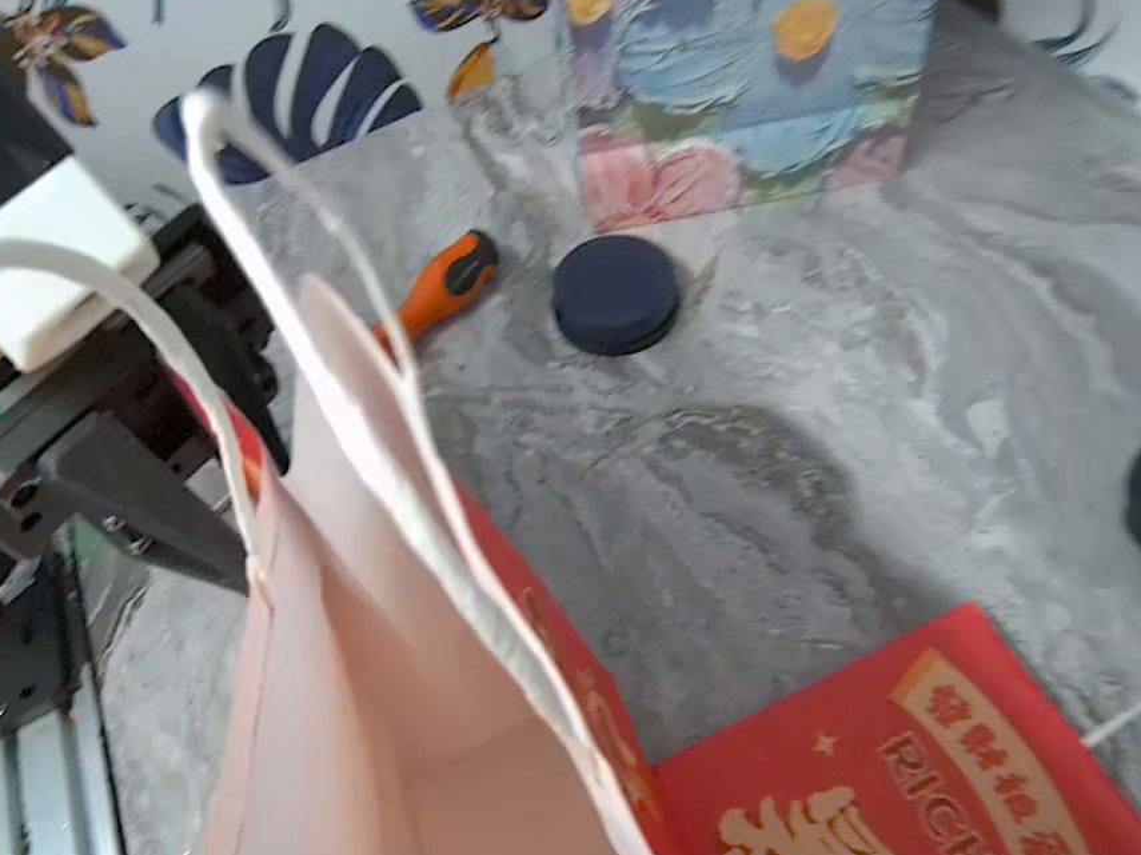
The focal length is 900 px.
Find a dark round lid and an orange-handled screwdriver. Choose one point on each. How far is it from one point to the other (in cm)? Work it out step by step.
Dark round lid: at (618, 276), depth ≈ 56.4 cm
Orange-handled screwdriver: at (458, 271), depth ≈ 58.4 cm
Offset across the image ≈ 10.3 cm
Depth offset = 58.4 - 56.4 = 2.0 cm
Straight-line distance = sqrt(offset across the image^2 + depth offset^2) = sqrt(10.3^2 + 2.0^2) = 10.5 cm
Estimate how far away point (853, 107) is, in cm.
56.3
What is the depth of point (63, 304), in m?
0.187
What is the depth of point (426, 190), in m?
0.676
